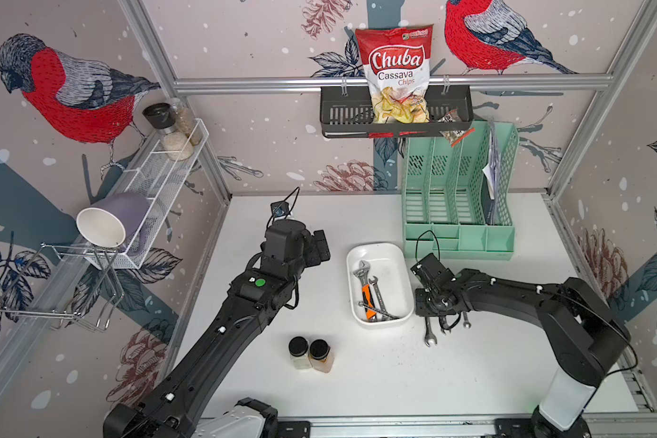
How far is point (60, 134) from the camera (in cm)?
64.6
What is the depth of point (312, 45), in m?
0.91
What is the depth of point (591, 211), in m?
1.09
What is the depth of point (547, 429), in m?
0.65
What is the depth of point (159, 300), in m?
0.92
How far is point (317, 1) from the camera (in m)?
0.83
